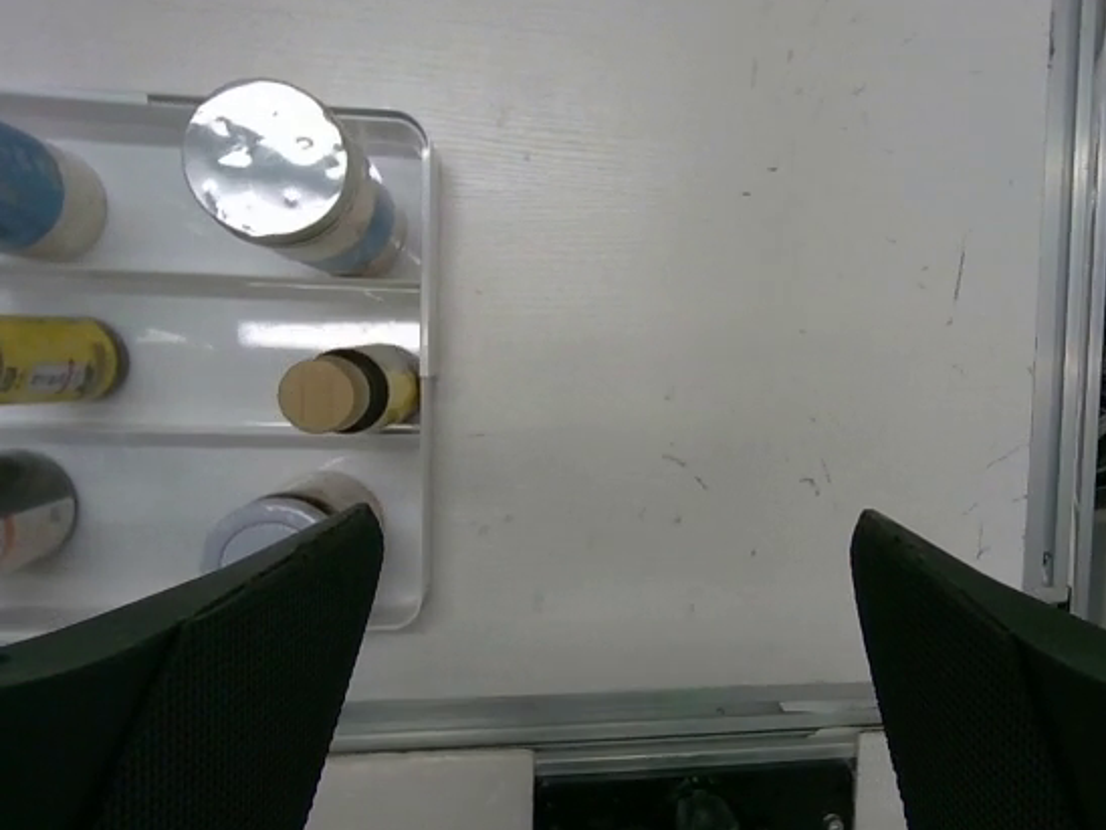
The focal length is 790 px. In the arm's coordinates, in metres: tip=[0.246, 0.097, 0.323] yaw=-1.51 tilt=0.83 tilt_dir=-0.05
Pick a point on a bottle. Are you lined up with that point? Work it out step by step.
Bottle: pixel (55, 360)
Spot straight below the gripper: (569, 430)
Gap right in the picture ≈ -0.233 m
Gap up in the picture ≈ 0.034 m
Picture right, in the arm's axes = (cos(yaw), sin(yaw)) = (cos(-1.51), sin(-1.51)) = (0.061, -0.998)
Picture up, in the arm's axes = (-sin(yaw), cos(yaw)) = (0.998, 0.061)
Move = gap right × picture right + gap up × picture up = -0.233 × (0.061, -0.998) + 0.034 × (0.998, 0.061) = (0.020, 0.235) m
Goal = tip + move = (0.246, 0.097) + (0.020, 0.235) = (0.266, 0.332) m
Distance to move = √(0.020² + 0.235²) = 0.236 m
Lined up (within 0.02 m)? 0.236 ≥ 0.02, so no
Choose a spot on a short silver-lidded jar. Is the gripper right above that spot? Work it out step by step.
Short silver-lidded jar: pixel (275, 168)
Spot straight below the gripper: (569, 430)
Gap right in the picture ≈ -0.111 m
Gap up in the picture ≈ 0.103 m
Picture right, in the arm's axes = (cos(yaw), sin(yaw)) = (cos(-1.51), sin(-1.51)) = (0.061, -0.998)
Picture up, in the arm's axes = (-sin(yaw), cos(yaw)) = (0.998, 0.061)
Move = gap right × picture right + gap up × picture up = -0.111 × (0.061, -0.998) + 0.103 × (0.998, 0.061) = (0.096, 0.117) m
Goal = tip + move = (0.246, 0.097) + (0.096, 0.117) = (0.342, 0.214) m
Distance to move = √(0.096² + 0.117²) = 0.151 m
Lined up (within 0.02 m)? 0.151 ≥ 0.02, so no
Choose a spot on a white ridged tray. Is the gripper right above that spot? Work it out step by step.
White ridged tray: pixel (212, 314)
Spot straight below the gripper: (569, 430)
Gap right in the picture ≈ -0.192 m
Gap up in the picture ≈ 0.062 m
Picture right, in the arm's axes = (cos(yaw), sin(yaw)) = (cos(-1.51), sin(-1.51)) = (0.061, -0.998)
Picture up, in the arm's axes = (-sin(yaw), cos(yaw)) = (0.998, 0.061)
Move = gap right × picture right + gap up × picture up = -0.192 × (0.061, -0.998) + 0.062 × (0.998, 0.061) = (0.050, 0.195) m
Goal = tip + move = (0.246, 0.097) + (0.050, 0.195) = (0.296, 0.292) m
Distance to move = √(0.050² + 0.195²) = 0.201 m
Lined up (within 0.02 m)? 0.201 ≥ 0.02, so no
